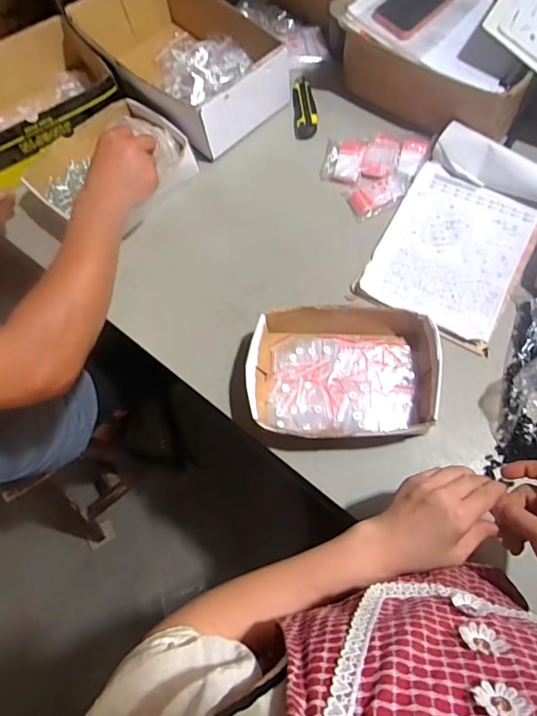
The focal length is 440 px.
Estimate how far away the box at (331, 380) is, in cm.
60.0
